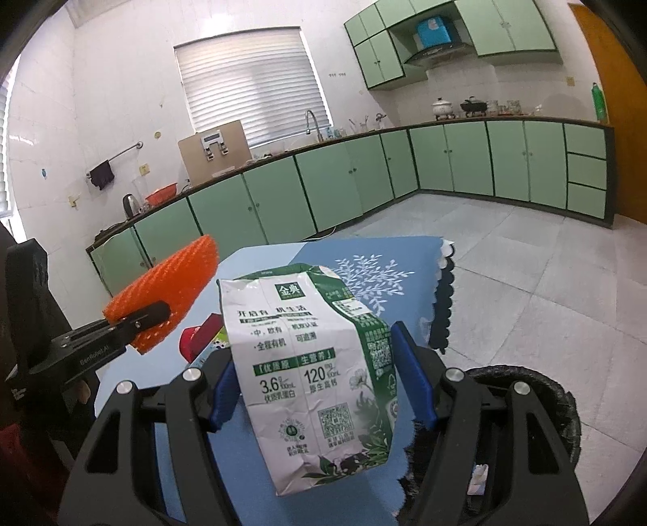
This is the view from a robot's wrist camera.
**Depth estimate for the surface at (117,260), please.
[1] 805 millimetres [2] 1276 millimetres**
2

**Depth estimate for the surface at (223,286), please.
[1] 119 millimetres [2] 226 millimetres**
1

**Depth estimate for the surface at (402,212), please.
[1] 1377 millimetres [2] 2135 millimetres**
2

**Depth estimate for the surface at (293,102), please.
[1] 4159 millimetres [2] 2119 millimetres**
2

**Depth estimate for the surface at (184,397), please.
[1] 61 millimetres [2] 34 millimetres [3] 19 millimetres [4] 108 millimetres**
1

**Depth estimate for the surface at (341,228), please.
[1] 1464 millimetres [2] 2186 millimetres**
2

